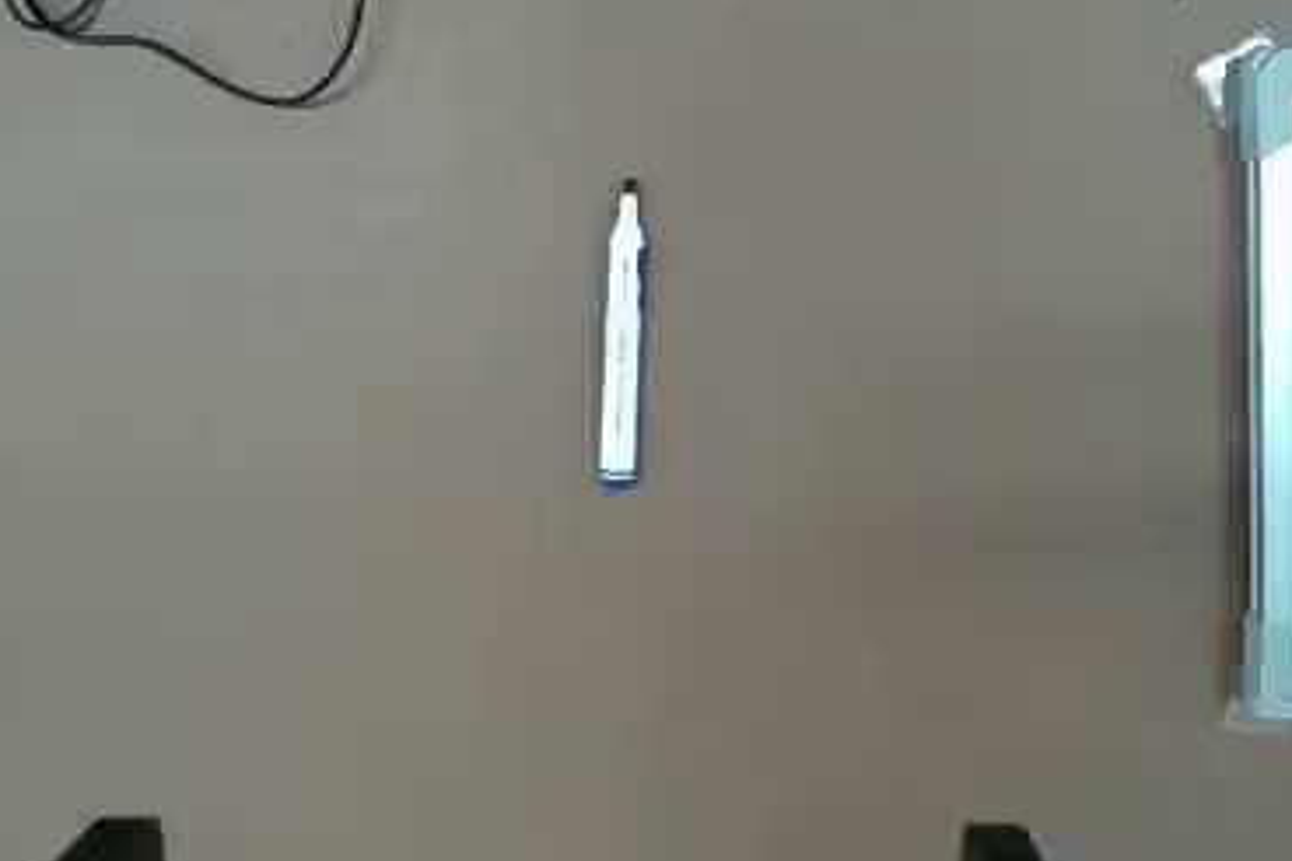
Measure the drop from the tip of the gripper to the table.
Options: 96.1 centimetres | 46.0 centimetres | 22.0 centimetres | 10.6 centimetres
46.0 centimetres
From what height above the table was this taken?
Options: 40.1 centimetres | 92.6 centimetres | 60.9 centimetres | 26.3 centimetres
60.9 centimetres
